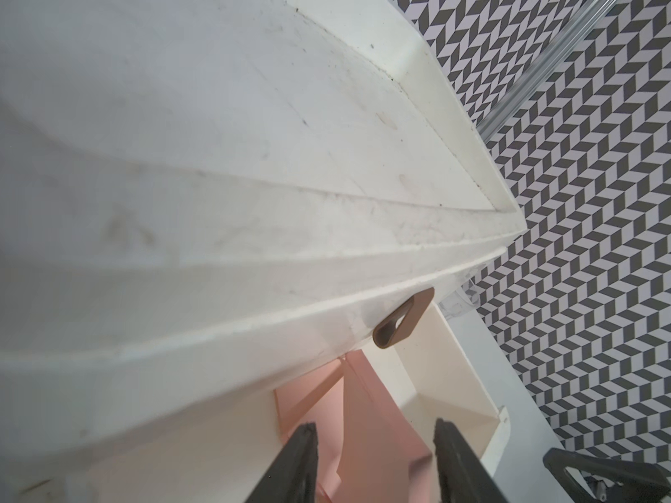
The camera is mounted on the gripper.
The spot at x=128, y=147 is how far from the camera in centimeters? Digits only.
5.7
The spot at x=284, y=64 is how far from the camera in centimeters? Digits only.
12.0
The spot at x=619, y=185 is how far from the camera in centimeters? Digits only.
50.3
